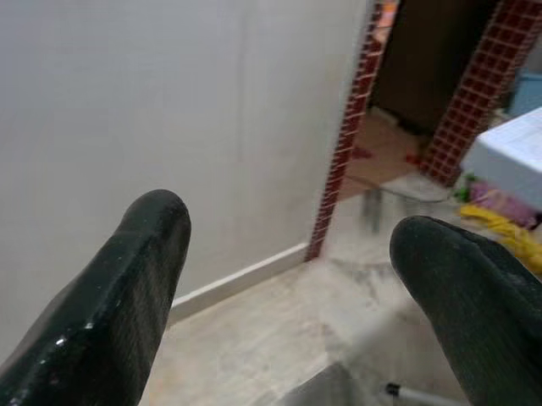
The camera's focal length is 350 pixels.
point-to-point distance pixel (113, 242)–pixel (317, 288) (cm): 105.9
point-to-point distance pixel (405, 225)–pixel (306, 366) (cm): 89.9
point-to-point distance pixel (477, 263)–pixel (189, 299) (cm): 90.8
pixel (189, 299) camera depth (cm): 90.2
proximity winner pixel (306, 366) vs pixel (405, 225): pixel (405, 225)
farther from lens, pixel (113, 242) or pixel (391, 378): pixel (391, 378)
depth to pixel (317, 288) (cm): 108.1
